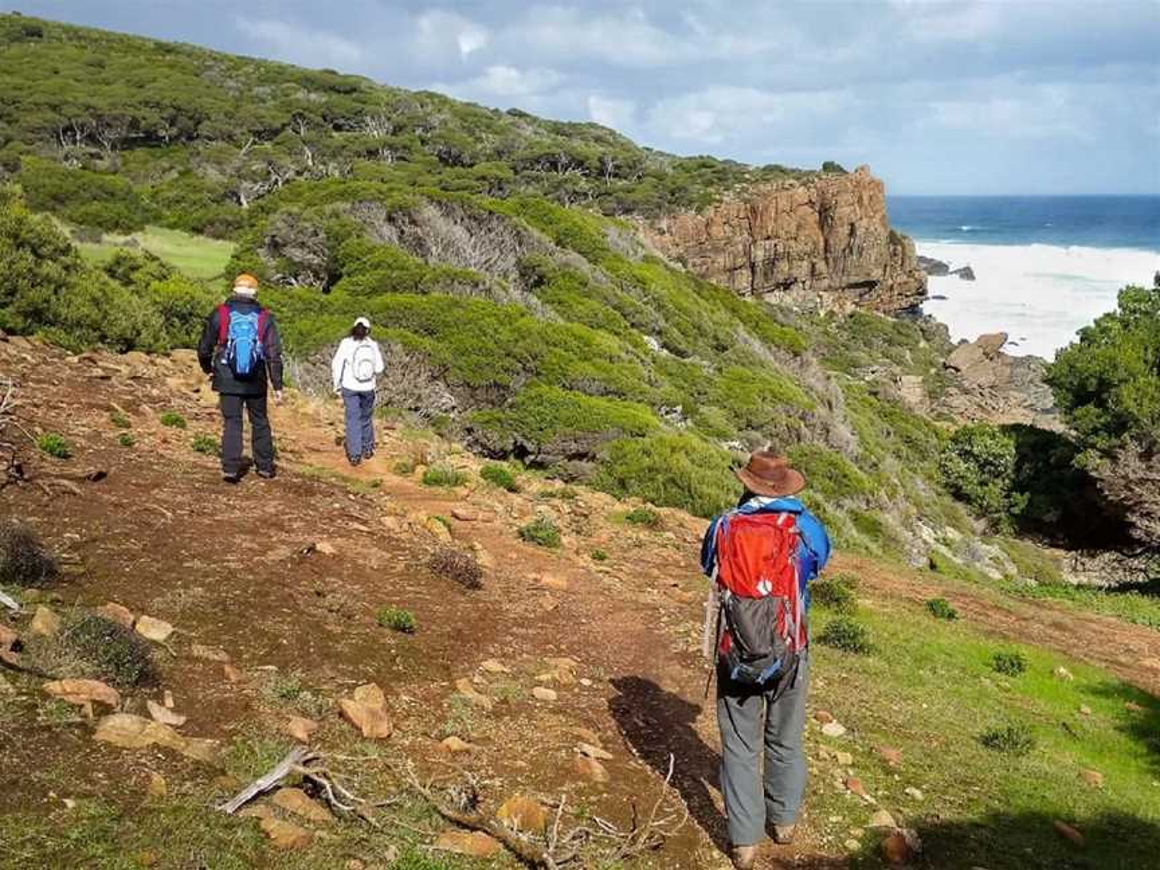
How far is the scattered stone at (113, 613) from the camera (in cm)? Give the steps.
Edges: (97, 606), (134, 622)
Physical size ≈ 24.4 cm
Apparent size = √((134 − 97)² + (622 − 606)²) = 40 px
Focal length ≈ 890 px
Distance from the camera = focal length × physical size ÷ apparent size = 890 × 24.4 ÷ 40 = 542.9 cm
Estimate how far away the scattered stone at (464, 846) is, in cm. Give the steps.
Edges: (436, 837), (502, 850)
Physical size ≈ 30.4 cm
Apparent size = √((502 − 436)² + (850 − 837)²) = 67 px
Distance from the camera = focal length × physical size ÷ apparent size = 890 × 30.4 ÷ 67 = 403.8 cm
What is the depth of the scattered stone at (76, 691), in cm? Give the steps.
Edges: (43, 689), (119, 695)
Physical size ≈ 36.9 cm
Apparent size = √((119 − 43)² + (695 − 689)²) = 76 px
Distance from the camera = focal length × physical size ÷ apparent size = 890 × 36.9 ÷ 76 = 432.1 cm
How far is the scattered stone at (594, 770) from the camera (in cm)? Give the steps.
Edges: (575, 762), (609, 777)
Physical size ≈ 21.2 cm
Apparent size = √((609 − 575)² + (777 − 762)²) = 37 px
Distance from the camera = focal length × physical size ÷ apparent size = 890 × 21.2 ÷ 37 = 509.9 cm
